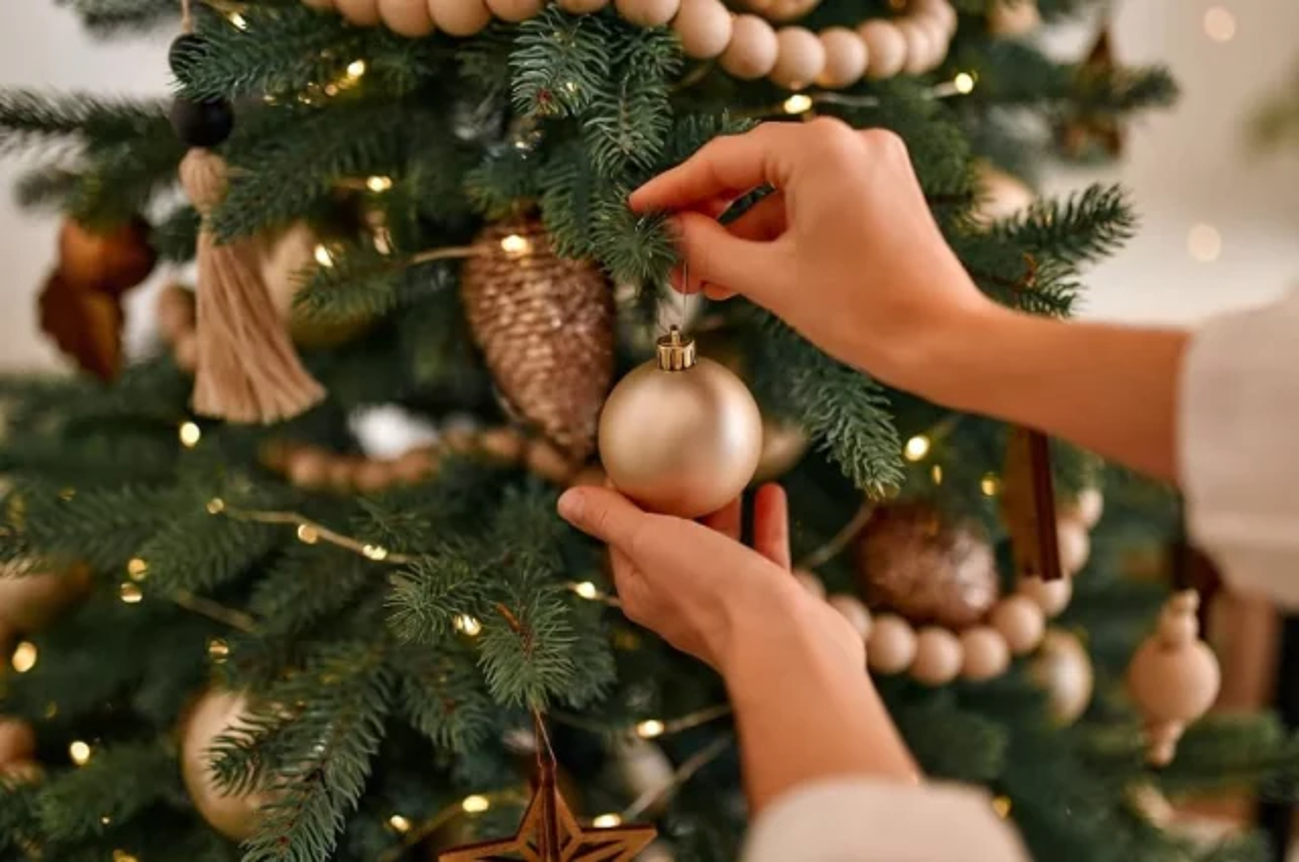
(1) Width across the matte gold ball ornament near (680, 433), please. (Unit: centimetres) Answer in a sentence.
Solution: For the matte gold ball ornament near (680, 433), the width is 5.7 centimetres.
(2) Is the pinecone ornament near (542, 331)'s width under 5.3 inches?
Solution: Yes
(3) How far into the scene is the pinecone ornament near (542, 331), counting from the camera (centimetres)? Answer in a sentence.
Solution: The range from the camera to the pinecone ornament near (542, 331) is 69.2 centimetres.
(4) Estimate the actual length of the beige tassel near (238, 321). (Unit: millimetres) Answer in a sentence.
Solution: From one end to the other, the beige tassel near (238, 321) is roughly 118 millimetres.
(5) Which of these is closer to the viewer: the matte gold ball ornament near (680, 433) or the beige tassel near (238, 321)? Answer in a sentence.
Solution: In the comparison between the matte gold ball ornament near (680, 433) and the beige tassel near (238, 321), the closer to the camera is the matte gold ball ornament.
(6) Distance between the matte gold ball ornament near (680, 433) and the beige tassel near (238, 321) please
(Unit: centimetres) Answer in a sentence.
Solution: The direct distance between the matte gold ball ornament near (680, 433) and the beige tassel near (238, 321) works out to 22.0 centimetres.
